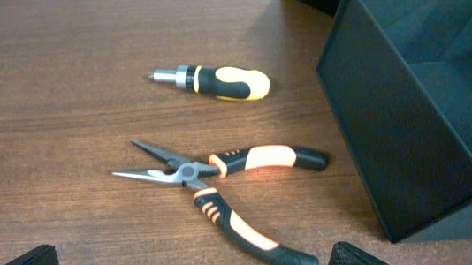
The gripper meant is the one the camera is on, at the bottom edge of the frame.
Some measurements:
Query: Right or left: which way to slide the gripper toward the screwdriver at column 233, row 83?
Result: Right.
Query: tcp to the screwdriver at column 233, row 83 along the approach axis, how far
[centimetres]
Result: 18.4 cm.
